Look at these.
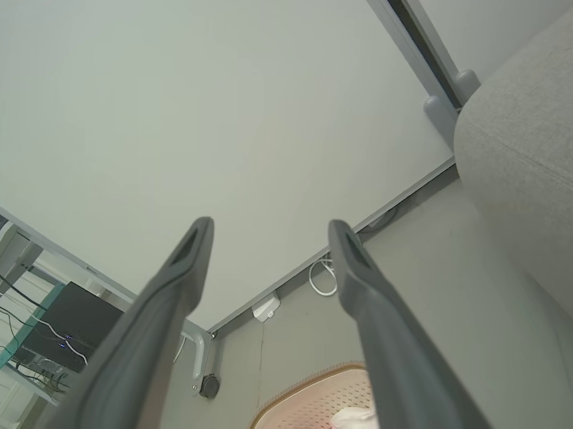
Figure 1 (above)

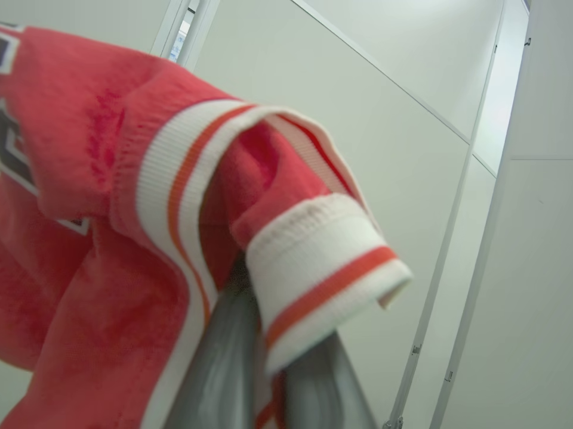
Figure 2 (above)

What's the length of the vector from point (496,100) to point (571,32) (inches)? 10.7
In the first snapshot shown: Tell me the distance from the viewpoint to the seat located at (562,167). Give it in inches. 9.3
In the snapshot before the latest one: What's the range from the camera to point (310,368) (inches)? 27.9
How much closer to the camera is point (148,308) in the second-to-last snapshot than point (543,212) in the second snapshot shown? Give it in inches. 34.3
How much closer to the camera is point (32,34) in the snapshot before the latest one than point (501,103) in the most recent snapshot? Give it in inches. 22.6
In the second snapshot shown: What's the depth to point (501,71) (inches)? 41.9
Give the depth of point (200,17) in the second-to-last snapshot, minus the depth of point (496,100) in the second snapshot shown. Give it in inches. -21.2
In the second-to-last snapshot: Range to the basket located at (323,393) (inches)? 20.0
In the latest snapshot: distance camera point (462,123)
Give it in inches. 40.6
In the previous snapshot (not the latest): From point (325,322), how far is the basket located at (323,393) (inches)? 10.3
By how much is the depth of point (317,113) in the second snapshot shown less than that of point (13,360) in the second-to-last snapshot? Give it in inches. 31.9
